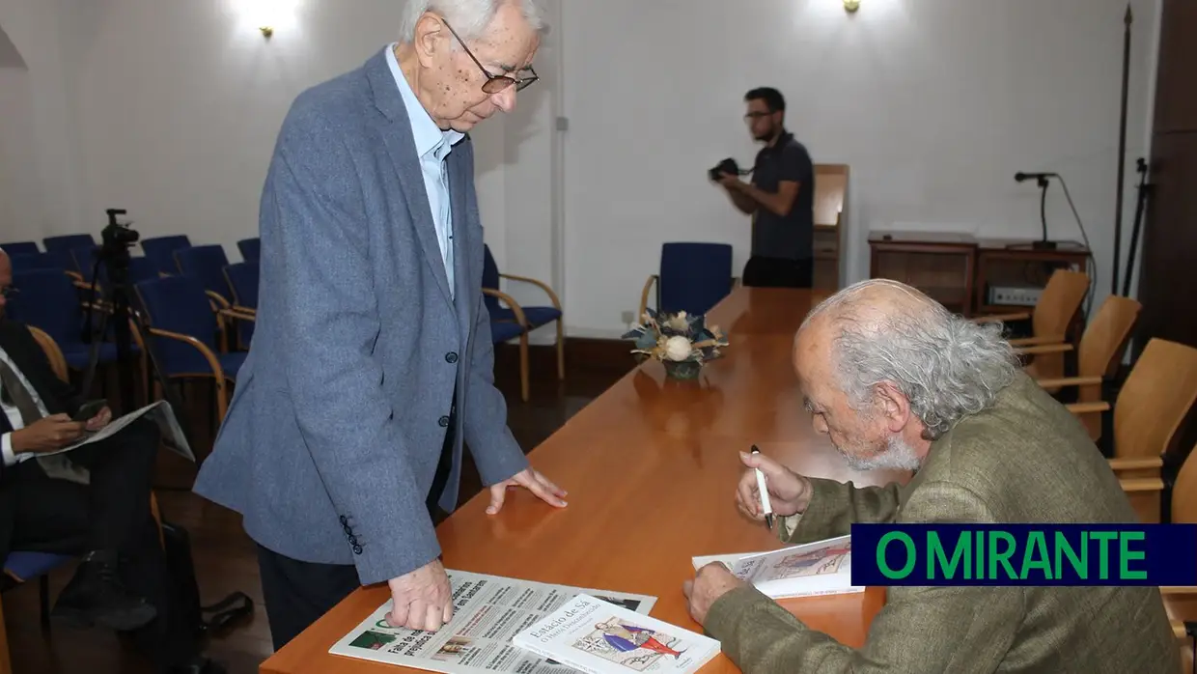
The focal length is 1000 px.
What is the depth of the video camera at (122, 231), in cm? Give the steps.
Endpoints: (119, 208), (119, 252)
Actual size ≈ 18.5 cm
Apparent size = 252 − 208 = 44 px
Distance = focal length × actual size ÷ apparent size = 1000 × 18.5 ÷ 44 = 420.5 cm
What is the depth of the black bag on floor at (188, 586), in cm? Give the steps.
Endpoints: (161, 524), (250, 616)
Actual size ≈ 37.9 cm
Apparent size = √((250 − 161)² + (616 − 524)²) = 128 px
Distance = focal length × actual size ÷ apparent size = 1000 × 37.9 ÷ 128 = 296.1 cm
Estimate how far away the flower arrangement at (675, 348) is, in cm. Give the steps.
Endpoints: (642, 312), (715, 358)
Actual size ≈ 27.1 cm
Apparent size = √((715 − 642)² + (358 − 312)²) = 86 px
Distance = focal length × actual size ÷ apparent size = 1000 × 27.1 ÷ 86 = 315.1 cm
